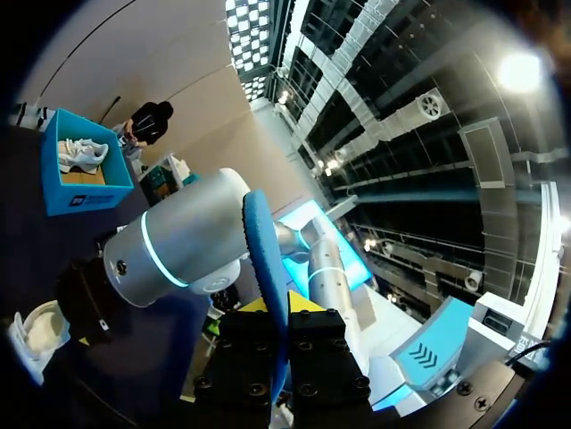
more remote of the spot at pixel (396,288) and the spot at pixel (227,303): the spot at pixel (396,288)
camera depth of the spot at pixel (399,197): 4.4 m
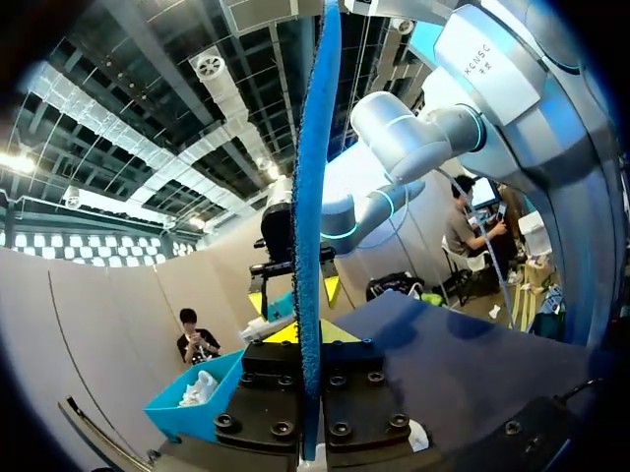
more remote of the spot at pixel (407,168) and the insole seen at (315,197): the spot at pixel (407,168)
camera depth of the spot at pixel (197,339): 1.8 m
